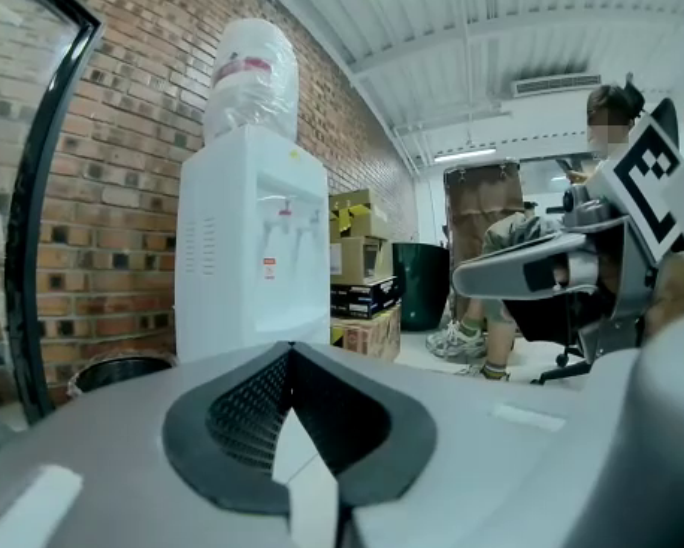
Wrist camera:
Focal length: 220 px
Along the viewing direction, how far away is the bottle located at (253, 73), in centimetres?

38.4 centimetres.

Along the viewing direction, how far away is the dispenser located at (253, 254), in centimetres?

35.7 centimetres.

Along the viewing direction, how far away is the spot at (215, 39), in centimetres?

54.9 centimetres.

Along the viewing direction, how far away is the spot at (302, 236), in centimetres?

53.2 centimetres.

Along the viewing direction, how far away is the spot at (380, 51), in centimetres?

200.8 centimetres.

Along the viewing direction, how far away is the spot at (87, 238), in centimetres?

33.5 centimetres.

